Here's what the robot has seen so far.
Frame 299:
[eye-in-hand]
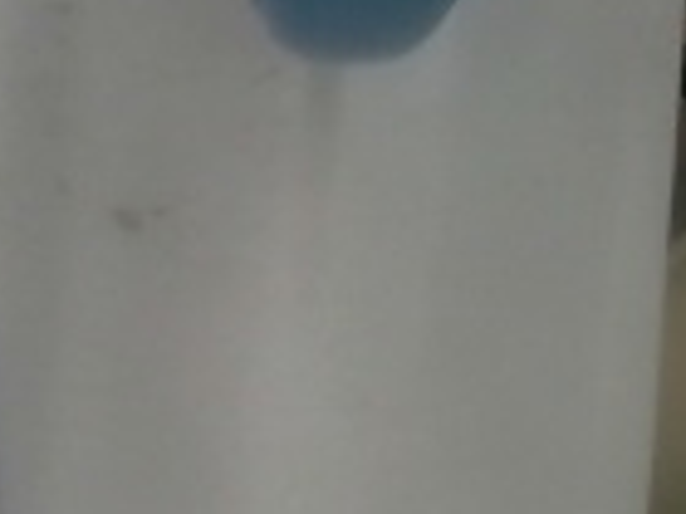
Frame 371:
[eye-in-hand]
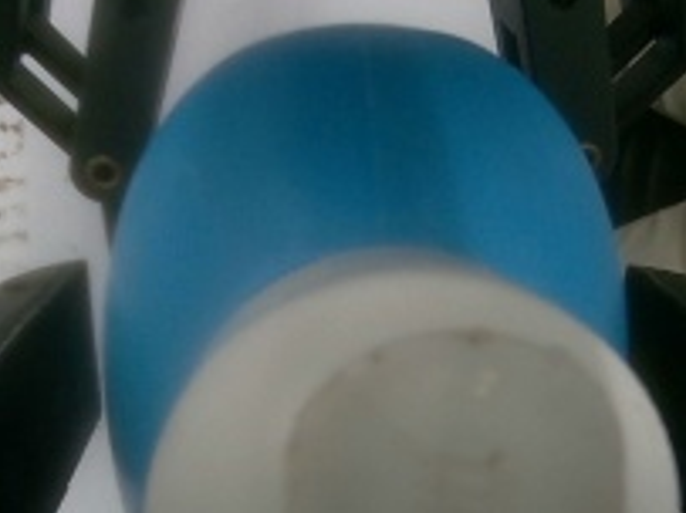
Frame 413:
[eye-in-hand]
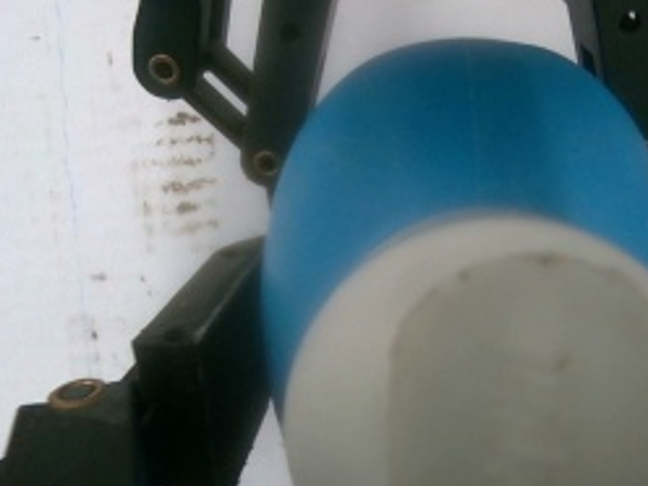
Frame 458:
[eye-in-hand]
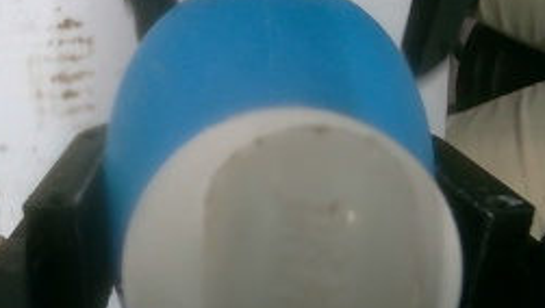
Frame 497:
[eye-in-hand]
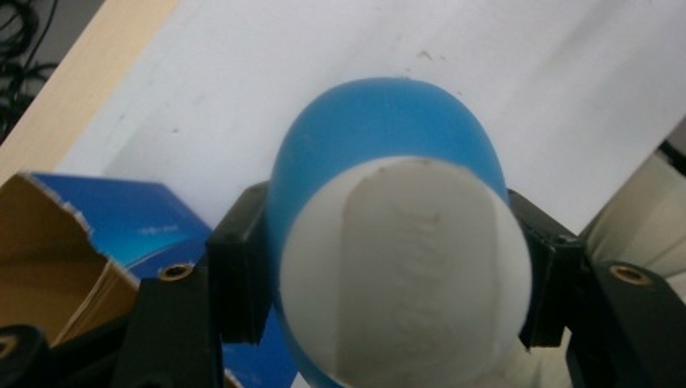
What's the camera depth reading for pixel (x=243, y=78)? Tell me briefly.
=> 395 mm.
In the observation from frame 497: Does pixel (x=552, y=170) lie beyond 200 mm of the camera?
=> Yes
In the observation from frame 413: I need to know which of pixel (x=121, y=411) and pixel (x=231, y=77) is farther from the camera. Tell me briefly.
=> Farther: pixel (x=231, y=77)
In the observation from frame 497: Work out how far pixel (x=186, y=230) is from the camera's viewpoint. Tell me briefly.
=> 351 mm or so.
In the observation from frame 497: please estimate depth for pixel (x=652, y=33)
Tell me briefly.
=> 351 mm or so.
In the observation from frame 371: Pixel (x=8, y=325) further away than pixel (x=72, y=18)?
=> No
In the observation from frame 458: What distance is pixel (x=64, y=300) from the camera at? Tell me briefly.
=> That's 76 mm.
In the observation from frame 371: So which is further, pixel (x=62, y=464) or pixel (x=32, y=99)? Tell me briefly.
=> Pixel (x=62, y=464) is more distant.
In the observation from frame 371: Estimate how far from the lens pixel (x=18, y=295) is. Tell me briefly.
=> Close to 107 mm.
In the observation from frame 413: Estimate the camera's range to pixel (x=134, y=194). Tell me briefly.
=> Roughly 312 mm.
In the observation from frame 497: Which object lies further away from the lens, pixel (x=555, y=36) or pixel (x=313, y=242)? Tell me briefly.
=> Pixel (x=555, y=36), by depth.
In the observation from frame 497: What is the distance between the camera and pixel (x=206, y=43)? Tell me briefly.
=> 399 mm, roughly.
